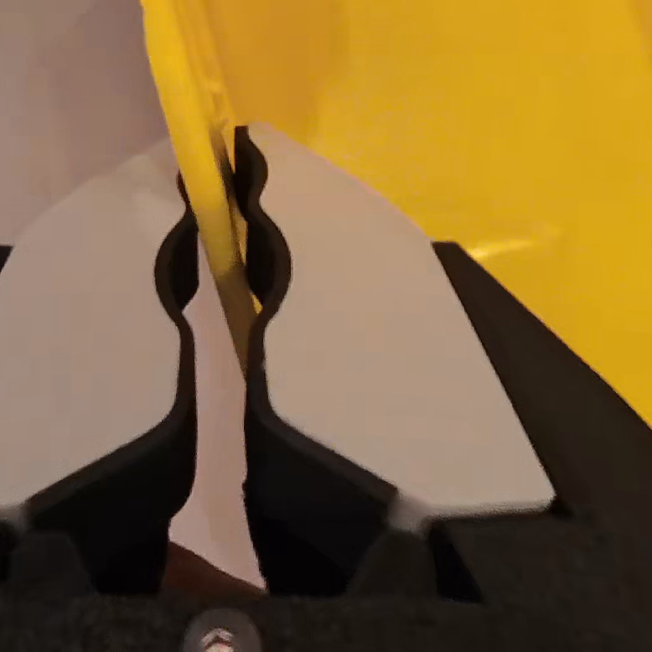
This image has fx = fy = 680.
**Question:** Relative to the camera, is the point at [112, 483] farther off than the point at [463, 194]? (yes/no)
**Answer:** No.

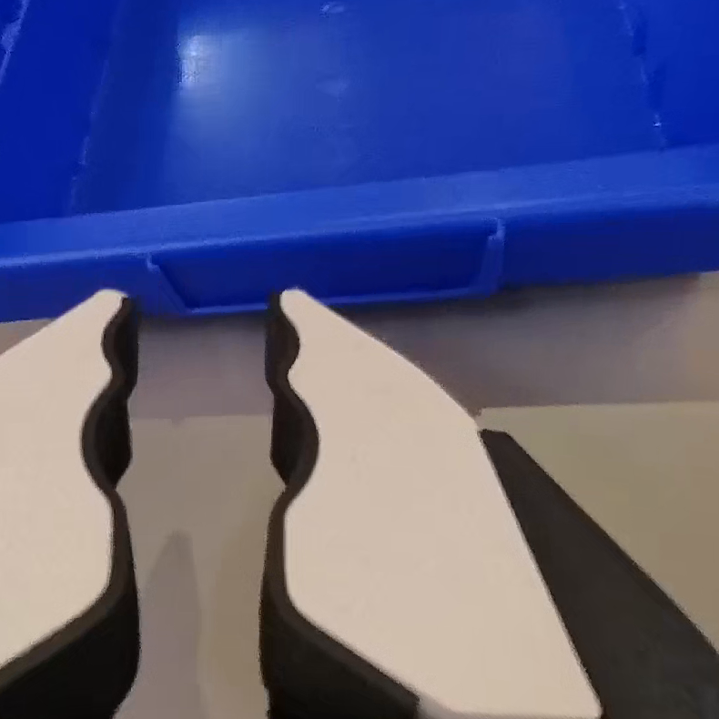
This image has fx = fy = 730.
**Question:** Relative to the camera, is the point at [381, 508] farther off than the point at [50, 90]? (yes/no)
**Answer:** No.

